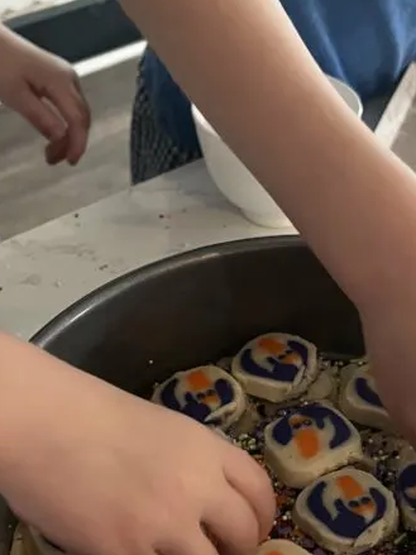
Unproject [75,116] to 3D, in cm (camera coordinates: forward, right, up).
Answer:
(87, -11, 13)

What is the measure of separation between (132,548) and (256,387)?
220 millimetres

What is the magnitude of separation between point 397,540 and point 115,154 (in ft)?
4.83

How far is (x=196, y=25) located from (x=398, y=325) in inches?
6.8

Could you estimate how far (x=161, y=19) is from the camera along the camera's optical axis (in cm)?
51

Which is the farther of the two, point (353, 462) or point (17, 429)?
point (353, 462)

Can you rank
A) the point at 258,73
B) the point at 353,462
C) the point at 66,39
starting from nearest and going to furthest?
the point at 258,73, the point at 353,462, the point at 66,39

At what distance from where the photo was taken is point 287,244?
0.58 metres

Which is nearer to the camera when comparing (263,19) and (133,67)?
(263,19)

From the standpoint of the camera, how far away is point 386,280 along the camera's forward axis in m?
0.44

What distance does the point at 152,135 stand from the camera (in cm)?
91

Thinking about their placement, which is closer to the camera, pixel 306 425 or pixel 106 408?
pixel 106 408

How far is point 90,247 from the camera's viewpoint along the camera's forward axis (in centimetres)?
72

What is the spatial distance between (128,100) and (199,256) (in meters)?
1.52

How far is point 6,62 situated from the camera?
88 centimetres

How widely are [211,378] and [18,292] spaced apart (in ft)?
0.52

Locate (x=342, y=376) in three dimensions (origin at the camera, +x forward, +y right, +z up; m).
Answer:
(0.63, 0.08, -0.06)

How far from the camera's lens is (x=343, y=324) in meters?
0.63

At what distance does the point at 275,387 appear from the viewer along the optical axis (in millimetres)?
602

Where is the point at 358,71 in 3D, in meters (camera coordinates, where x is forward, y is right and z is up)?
(0.82, 0.12, 0.16)

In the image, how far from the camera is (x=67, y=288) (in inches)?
27.1

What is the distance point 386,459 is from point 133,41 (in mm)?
1738

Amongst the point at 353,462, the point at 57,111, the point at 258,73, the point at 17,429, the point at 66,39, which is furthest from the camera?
the point at 66,39
